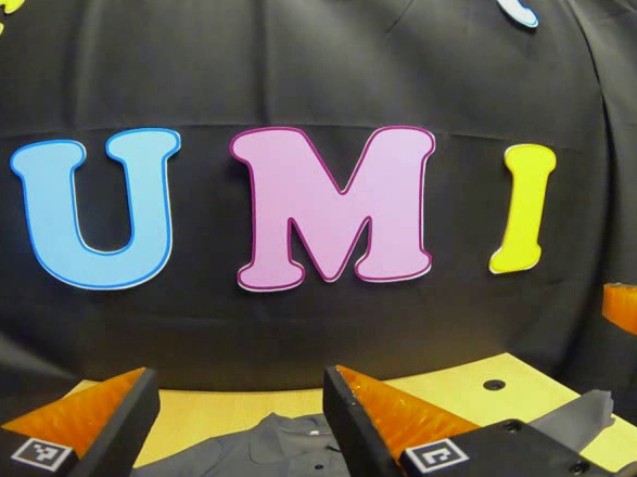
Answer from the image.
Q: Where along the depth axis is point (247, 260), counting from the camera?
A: 57.8 centimeters.
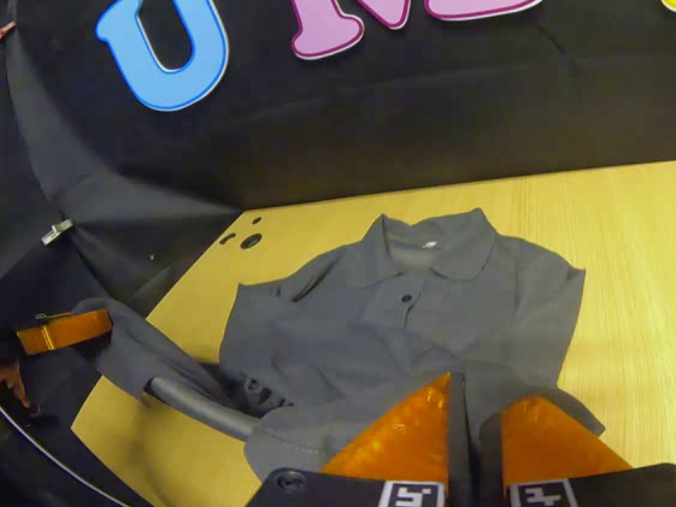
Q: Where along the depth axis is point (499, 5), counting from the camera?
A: 35.1 centimeters.
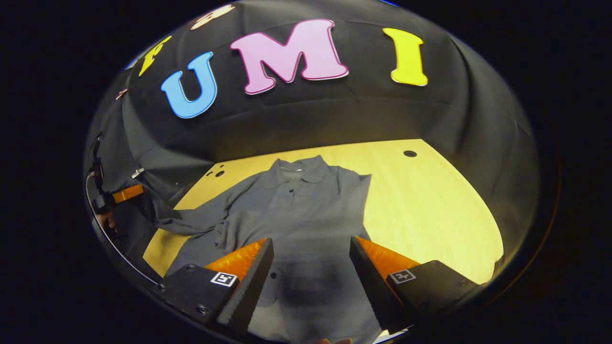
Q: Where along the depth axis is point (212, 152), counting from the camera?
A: 67.5 centimeters.
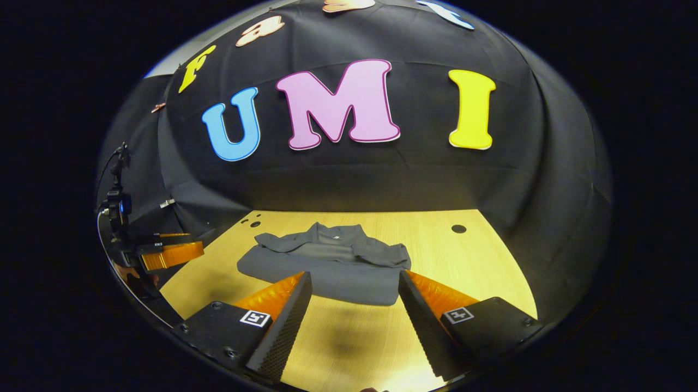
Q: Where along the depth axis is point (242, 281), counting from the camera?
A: 38.5 centimeters.
